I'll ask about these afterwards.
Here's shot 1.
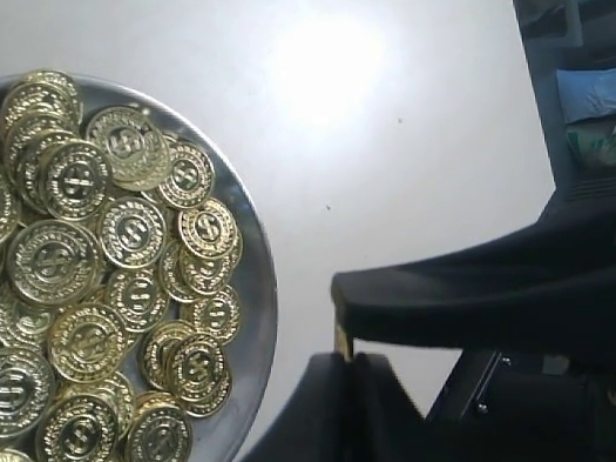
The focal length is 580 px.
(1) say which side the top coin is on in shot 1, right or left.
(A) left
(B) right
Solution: (A)
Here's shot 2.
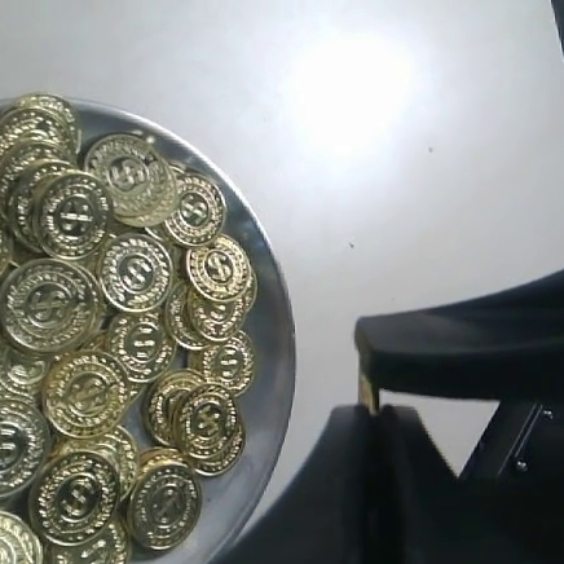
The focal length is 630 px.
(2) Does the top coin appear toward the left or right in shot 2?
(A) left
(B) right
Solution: (A)
